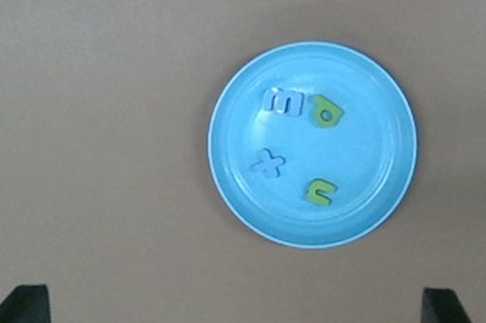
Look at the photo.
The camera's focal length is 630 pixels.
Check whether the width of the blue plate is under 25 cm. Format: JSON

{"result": true}

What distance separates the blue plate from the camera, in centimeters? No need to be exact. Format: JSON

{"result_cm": 62}

